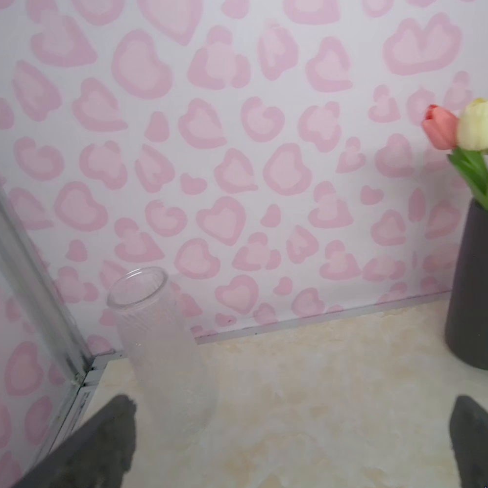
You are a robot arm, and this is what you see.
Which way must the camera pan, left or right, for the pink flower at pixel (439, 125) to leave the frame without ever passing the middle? Left
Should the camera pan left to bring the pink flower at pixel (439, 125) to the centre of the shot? No
